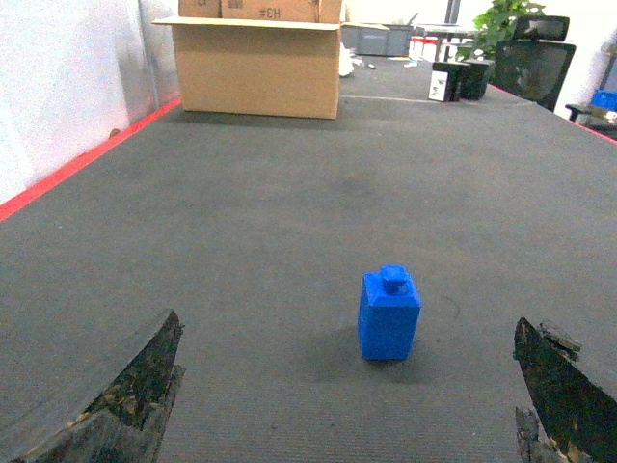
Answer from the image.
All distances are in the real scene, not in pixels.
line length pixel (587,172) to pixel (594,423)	0.975 meters
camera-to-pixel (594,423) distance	0.073 meters
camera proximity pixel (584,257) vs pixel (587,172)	Pixel (584,257)
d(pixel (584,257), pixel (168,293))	0.552 meters
